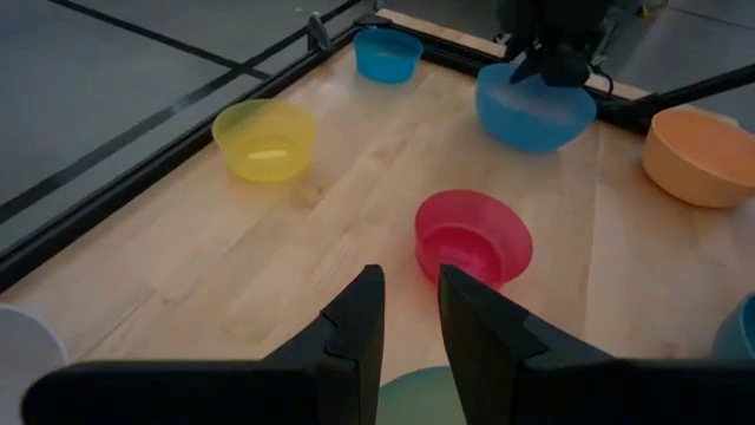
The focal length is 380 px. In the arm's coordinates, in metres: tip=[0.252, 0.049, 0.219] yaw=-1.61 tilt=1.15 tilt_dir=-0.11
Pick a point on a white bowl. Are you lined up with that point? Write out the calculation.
White bowl: pixel (32, 350)
Where the gripper would land if lowered vertically: below the picture
Error right in the picture ≈ -0.224 m
Error up in the picture ≈ 0.056 m
Picture right, in the arm's axes = (cos(yaw), sin(yaw)) = (cos(-1.61), sin(-1.61)) = (-0.039, -0.999)
Picture up, in the arm's axes = (-sin(yaw), cos(yaw)) = (0.999, -0.039)
Move = error right × picture right + error up × picture up = -0.224 × (-0.039, -0.999) + 0.056 × (0.999, -0.039) = (0.065, 0.222) m
Target = tip + move = (0.252, 0.049) + (0.065, 0.222) = (0.317, 0.271) m
Length of the move = √(0.065² + 0.222²) = 0.231 m
Lined up (within 0.02 m)? 0.231 ≥ 0.02, so no
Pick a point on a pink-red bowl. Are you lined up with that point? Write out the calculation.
Pink-red bowl: pixel (473, 234)
Where the gripper would land if lowered vertically: below the picture
Error right in the picture ≈ 0.130 m
Error up in the picture ≈ 0.229 m
Picture right, in the arm's axes = (cos(yaw), sin(yaw)) = (cos(-1.61), sin(-1.61)) = (-0.039, -0.999)
Picture up, in the arm's axes = (-sin(yaw), cos(yaw)) = (0.999, -0.039)
Move = error right × picture right + error up × picture up = 0.130 × (-0.039, -0.999) + 0.229 × (0.999, -0.039) = (0.224, -0.139) m
Target = tip + move = (0.252, 0.049) + (0.224, -0.139) = (0.476, -0.090) m
Length of the move = √(0.224² + (-0.139)²) = 0.264 m
Lined up (within 0.02 m)? 0.264 ≥ 0.02, so no
